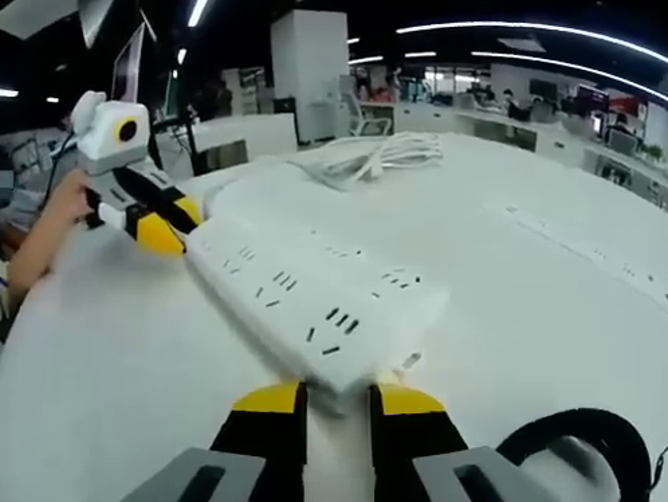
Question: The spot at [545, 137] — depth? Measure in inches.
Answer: 58.8 in

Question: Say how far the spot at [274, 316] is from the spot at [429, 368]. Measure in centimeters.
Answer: 8.6 cm

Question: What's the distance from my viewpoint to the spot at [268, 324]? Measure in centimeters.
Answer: 14.5 cm

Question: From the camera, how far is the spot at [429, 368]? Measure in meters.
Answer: 0.129 m

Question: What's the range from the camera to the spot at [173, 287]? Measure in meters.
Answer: 0.203 m

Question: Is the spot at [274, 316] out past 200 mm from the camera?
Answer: no

